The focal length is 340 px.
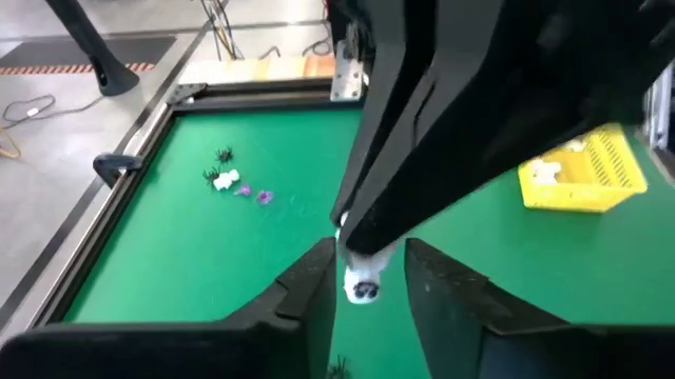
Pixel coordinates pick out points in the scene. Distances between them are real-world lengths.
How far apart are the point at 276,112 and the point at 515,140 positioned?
53.6 centimetres

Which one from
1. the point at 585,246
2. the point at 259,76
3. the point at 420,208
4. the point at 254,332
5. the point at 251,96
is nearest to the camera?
the point at 254,332

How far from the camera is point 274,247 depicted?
16.30 inches

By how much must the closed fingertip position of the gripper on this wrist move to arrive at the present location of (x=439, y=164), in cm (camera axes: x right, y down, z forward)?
(1.4, -2.6, -2.6)

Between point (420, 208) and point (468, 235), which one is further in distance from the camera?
point (468, 235)

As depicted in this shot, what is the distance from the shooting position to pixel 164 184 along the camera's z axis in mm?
501

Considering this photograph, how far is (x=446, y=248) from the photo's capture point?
38.9 cm

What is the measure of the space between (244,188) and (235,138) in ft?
0.384

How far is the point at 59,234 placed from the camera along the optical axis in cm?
154.1

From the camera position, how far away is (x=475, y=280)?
75 mm

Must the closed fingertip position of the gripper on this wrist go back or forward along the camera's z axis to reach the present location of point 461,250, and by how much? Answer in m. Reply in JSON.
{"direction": "forward", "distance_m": 0.277}

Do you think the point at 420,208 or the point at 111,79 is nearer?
the point at 420,208

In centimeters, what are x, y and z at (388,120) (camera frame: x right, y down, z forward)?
(1.4, -2.1, 9.8)

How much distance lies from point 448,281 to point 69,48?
144.05 inches

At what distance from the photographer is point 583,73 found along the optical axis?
0.071 metres

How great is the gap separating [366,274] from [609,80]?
7.4 cm

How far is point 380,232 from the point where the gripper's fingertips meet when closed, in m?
0.018

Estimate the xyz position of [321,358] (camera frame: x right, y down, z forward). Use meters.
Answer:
(-0.004, 0.033, 0.068)

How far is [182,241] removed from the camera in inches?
17.05

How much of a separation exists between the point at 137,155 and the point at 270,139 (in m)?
0.204

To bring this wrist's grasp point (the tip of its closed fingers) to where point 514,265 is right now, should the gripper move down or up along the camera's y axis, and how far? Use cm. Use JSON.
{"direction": "down", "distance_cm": 6.0}

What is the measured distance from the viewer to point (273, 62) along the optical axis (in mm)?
688

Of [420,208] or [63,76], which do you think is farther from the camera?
[63,76]

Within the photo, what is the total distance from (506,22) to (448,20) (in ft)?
0.052

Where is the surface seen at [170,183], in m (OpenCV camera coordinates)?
(-0.251, -0.013, 0.501)

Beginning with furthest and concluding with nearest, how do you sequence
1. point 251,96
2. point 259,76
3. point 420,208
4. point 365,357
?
point 259,76
point 251,96
point 365,357
point 420,208

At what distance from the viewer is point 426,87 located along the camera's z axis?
0.083 meters
